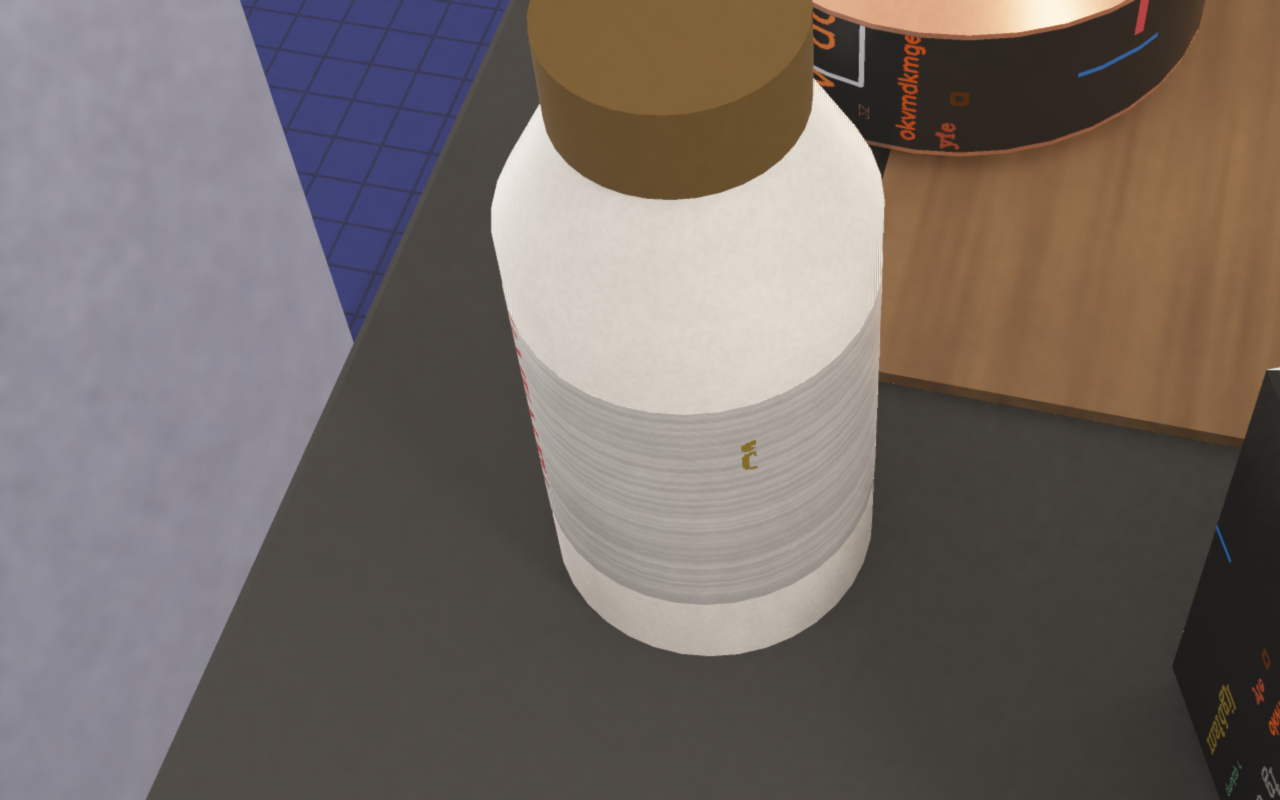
From where the picture was taken, the bottle located at <696, 315> is about 21.4 cm away.
As for pixel <720, 381> and pixel <365, 425>, the farther away is pixel <365, 425>.
From pixel <381, 9> to the bottle located at <696, 315> it is 126.3 cm.
The camera sees pixel <813, 424> at a depth of 23.5 cm.
Pixel <1278, 36> has a depth from the camera of 33.0 cm.
